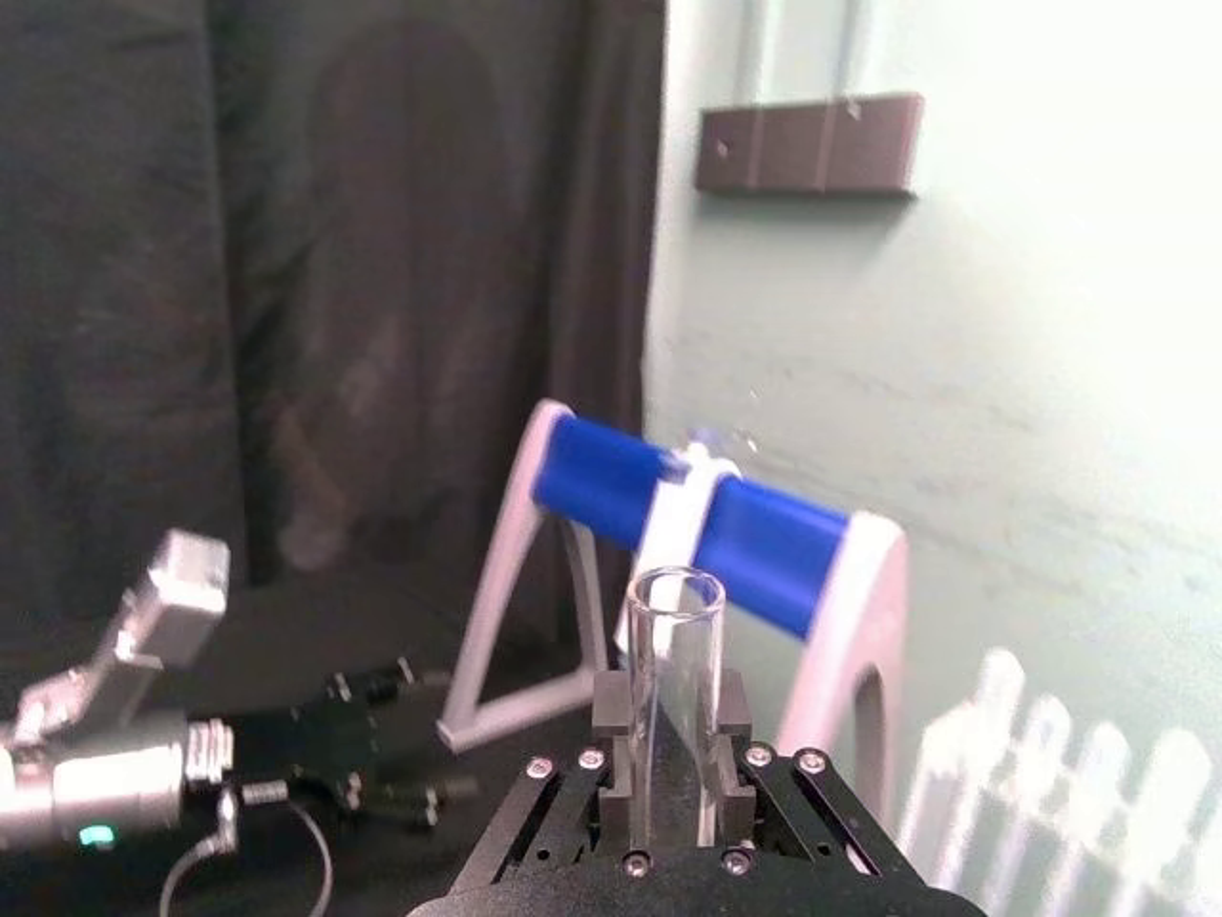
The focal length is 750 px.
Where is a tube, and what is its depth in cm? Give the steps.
Location: (669, 619)
Opposite edges: (632, 708), (716, 708)
Span in the image = 716 − 632 = 84 px
Physical span ≈ 1.5 cm
Depth = focal length × physical span / span in the image = 750 × 1.5 / 84 = 13.4 cm
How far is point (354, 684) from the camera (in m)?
0.454
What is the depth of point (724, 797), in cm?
13.3
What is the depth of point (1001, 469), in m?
0.711
